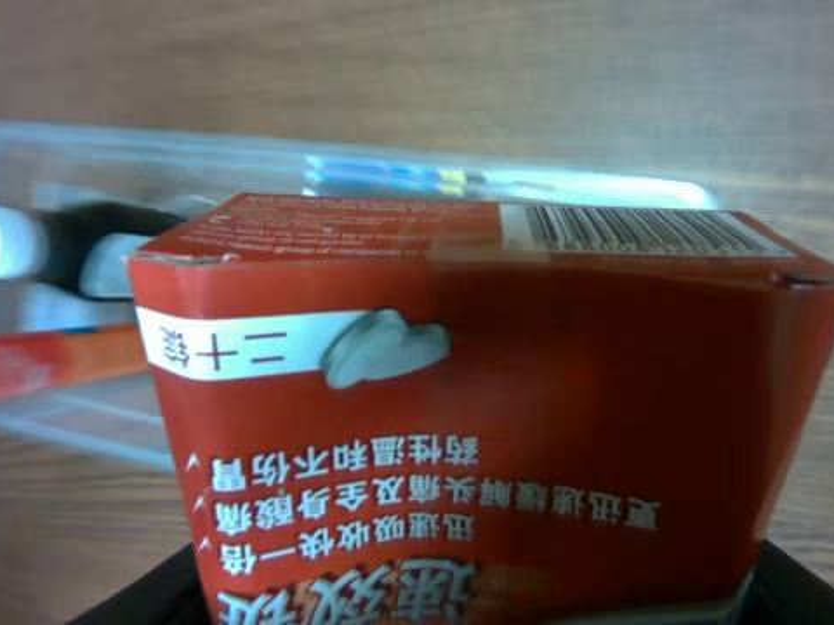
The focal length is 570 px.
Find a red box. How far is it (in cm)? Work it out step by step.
Position in the image: (482, 417)
Edges: (162, 409), (808, 409)
Span in the image = 808 - 162 = 646 px
Physical span ≈ 6.6 cm
Depth = focal length * physical span / span in the image = 570 * 6.6 / 646 = 5.8 cm
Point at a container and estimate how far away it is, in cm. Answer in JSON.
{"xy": [30, 157], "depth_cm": 35.5}
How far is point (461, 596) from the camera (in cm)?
6.8
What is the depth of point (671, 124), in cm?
27.2
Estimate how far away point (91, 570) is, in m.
0.355
